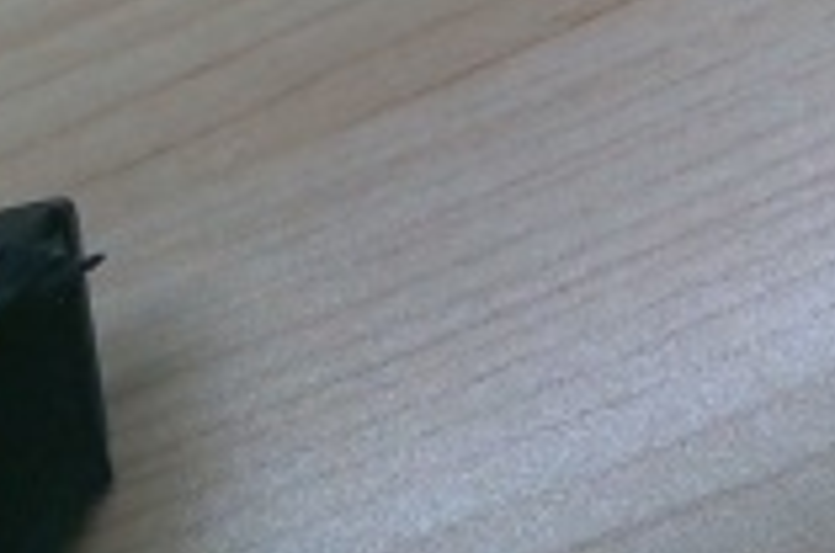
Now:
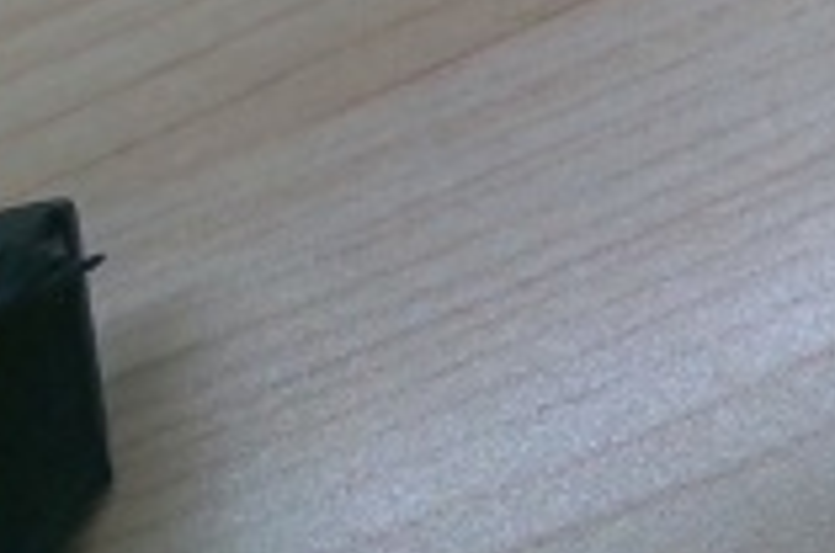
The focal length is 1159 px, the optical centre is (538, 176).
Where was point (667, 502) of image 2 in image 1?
[709, 507]
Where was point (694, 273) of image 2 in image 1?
[733, 278]
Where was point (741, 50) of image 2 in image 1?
[778, 54]
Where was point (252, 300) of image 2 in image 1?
[291, 303]
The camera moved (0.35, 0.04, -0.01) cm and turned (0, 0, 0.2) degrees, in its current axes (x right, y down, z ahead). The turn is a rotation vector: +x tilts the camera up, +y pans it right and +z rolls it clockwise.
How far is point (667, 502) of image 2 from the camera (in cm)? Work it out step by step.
Same point in image 1: (709, 507)
Lens distortion: small
Without the rotation = (709, 507) rotated by (0, 0, -0.2) degrees = (710, 506)
Parallax in x = 710 − 667 = 43 px
Pixels from centre = 710 − 538 = 172 px
Depth = (focal length × move right − pixels from centre × move ahead) ÷ parallax = (1159 × 0.35 − 172 × (-0.01)) ÷ 43 = (405.65 − (-1.72)) ÷ 43 = 407.37 ÷ 43 = 9.5 cm
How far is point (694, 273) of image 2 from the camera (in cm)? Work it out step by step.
Same point in image 1: (733, 278)
Lens distortion: small
Without the rotation = (733, 278) rotated by (0, 0, -0.2) degrees = (733, 277)
Parallax in x = 733 − 694 = 39 px
Pixels from centre = 733 − 538 = 195 px
Depth = (focal length × move right − pixels from centre × move ahead) ÷ parallax = (1159 × 0.35 − 195 × (-0.01)) ÷ 39 = (405.65 − (-1.95)) ÷ 39 = 407.6 ÷ 39 = 10.5 cm
